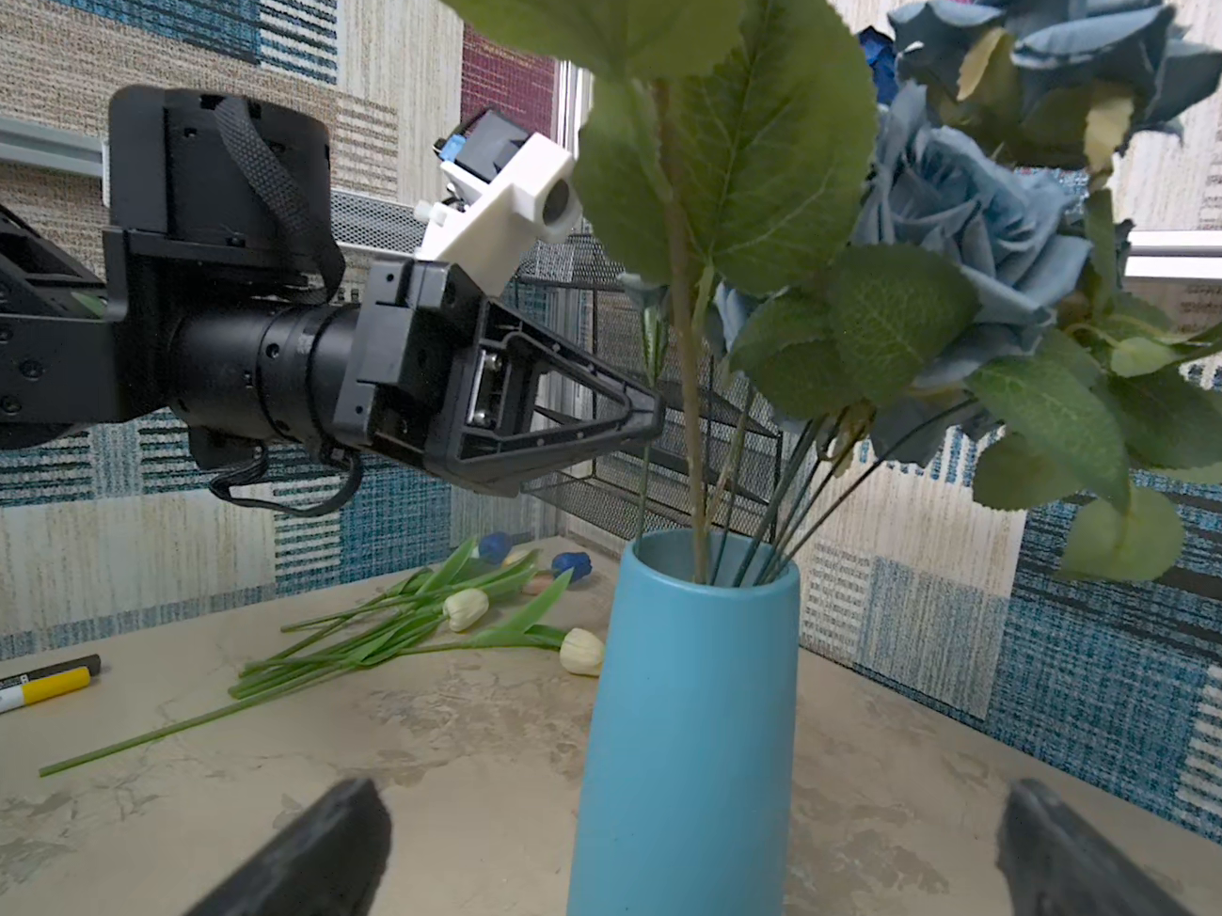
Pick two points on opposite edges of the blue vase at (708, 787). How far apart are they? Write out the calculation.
True size ≈ 7.9 cm
Edges: (584, 779), (789, 793)
Size in pixels = √((789 - 584)² + (793 - 779)²) = 205 px
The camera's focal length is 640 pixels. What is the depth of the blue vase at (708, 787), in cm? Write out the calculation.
Distance = focal length · true size / size in pixels = 640 · 7.9 / 205 = 24.7 cm
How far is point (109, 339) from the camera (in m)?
0.223
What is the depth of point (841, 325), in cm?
17.2
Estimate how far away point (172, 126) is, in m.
0.228
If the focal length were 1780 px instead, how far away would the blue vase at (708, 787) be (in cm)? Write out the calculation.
Distance = focal length · true size / size in pixels = 1780 · 7.9 / 205 = 68.6 cm
